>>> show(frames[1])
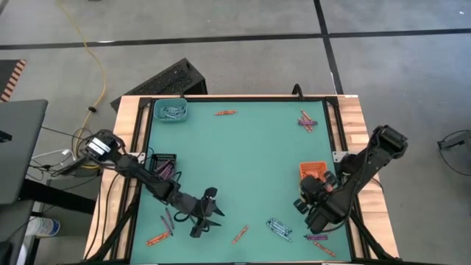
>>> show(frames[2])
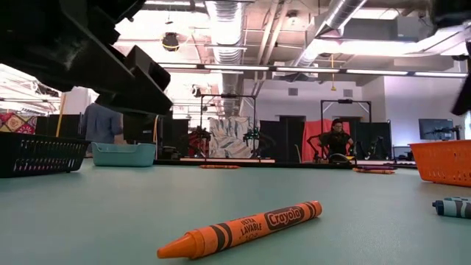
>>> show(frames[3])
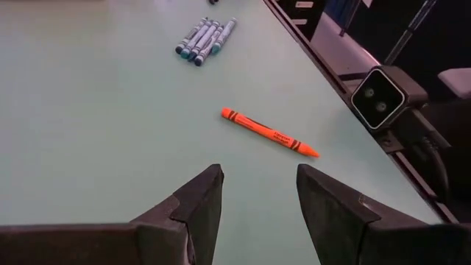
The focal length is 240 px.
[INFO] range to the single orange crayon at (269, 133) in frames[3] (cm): 20.7
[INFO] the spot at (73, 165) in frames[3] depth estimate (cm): 16.4
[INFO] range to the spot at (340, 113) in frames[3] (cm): 25.1
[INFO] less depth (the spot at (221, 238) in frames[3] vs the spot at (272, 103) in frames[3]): spot at (221, 238) in frames[3]
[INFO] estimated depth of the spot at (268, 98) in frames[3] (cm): 25.0
